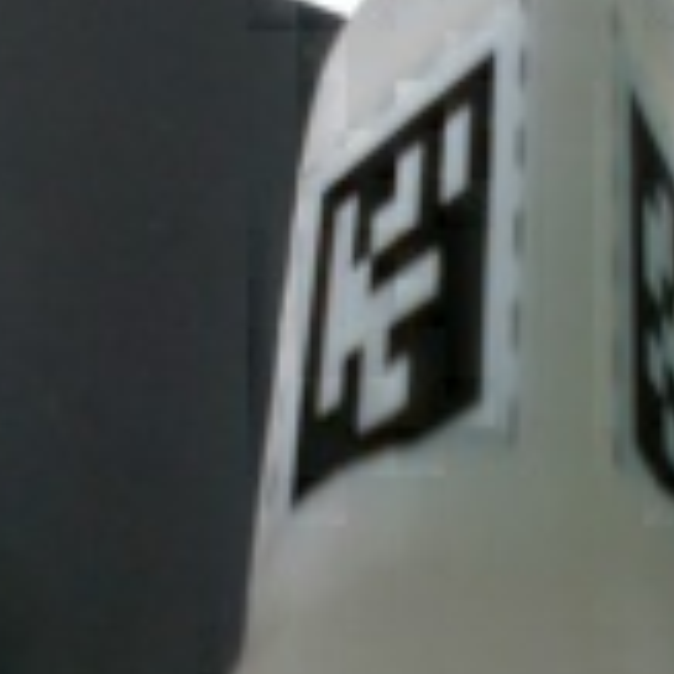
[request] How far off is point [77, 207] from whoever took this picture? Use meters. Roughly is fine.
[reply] Point [77, 207] sits about 0.27 m away.
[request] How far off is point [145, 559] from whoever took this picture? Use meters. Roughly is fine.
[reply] Point [145, 559] sits about 0.34 m away.
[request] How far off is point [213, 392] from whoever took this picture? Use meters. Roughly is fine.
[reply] Point [213, 392] sits about 0.30 m away.
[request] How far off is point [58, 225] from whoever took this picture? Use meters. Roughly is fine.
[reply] Point [58, 225] sits about 0.27 m away.
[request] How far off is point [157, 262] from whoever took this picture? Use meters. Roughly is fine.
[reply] Point [157, 262] sits about 0.28 m away.
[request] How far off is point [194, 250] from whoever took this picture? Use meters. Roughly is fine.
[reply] Point [194, 250] sits about 0.27 m away.
